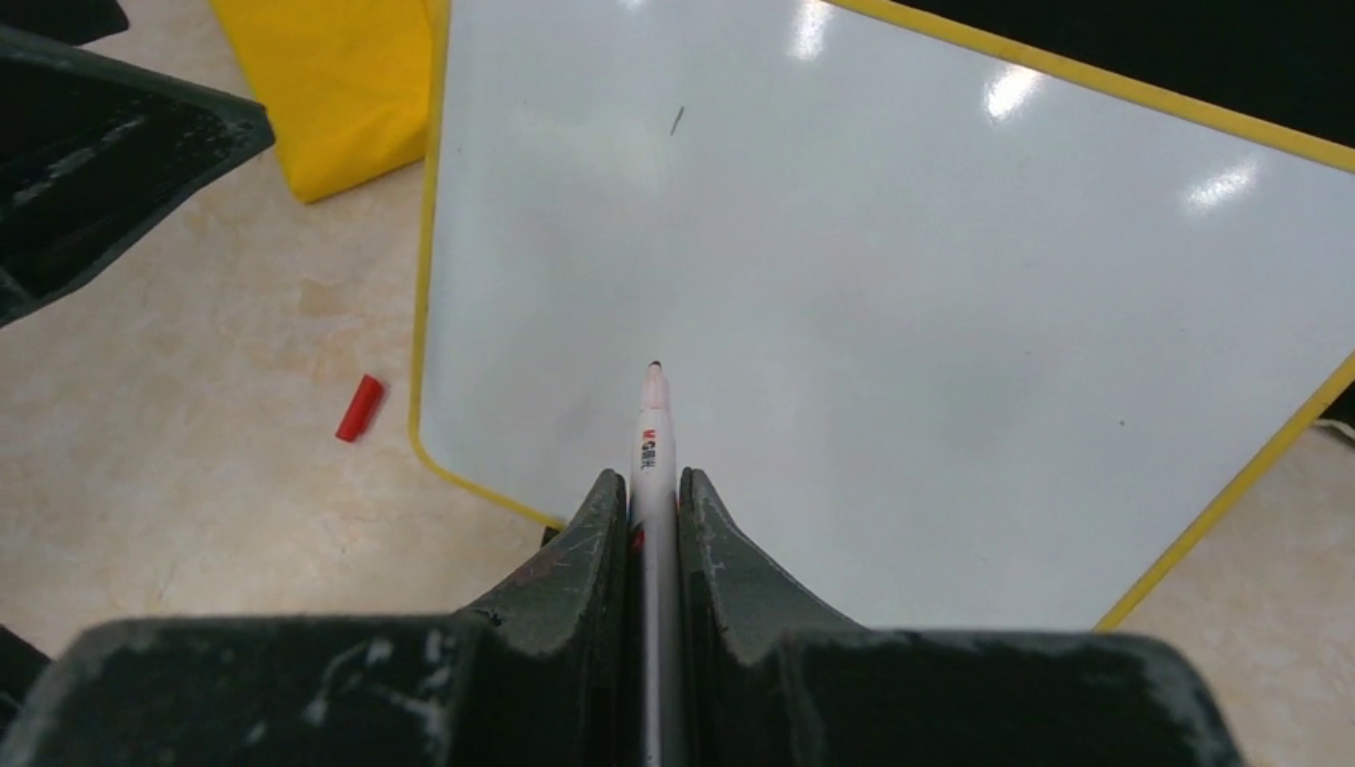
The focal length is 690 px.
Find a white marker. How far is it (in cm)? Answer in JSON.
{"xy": [655, 451], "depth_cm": 15.1}
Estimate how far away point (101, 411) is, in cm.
42.0
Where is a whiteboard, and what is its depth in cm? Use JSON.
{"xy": [975, 283], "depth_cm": 25.0}
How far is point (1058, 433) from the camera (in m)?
0.266
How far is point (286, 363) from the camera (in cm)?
43.5
